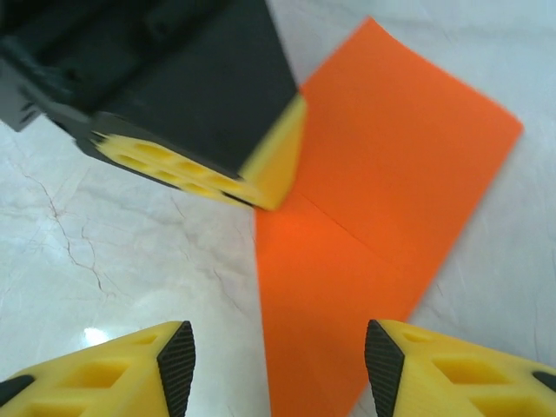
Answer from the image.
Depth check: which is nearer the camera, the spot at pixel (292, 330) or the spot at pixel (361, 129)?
the spot at pixel (292, 330)

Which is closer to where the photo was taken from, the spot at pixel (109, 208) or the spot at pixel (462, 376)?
the spot at pixel (462, 376)

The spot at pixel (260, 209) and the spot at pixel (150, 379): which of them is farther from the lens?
the spot at pixel (260, 209)

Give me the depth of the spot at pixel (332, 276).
5.9 inches

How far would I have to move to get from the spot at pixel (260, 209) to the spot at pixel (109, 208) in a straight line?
3.2 inches

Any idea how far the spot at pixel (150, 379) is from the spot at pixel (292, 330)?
3.4 inches

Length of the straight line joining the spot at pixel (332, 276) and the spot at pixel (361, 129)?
3.2 inches

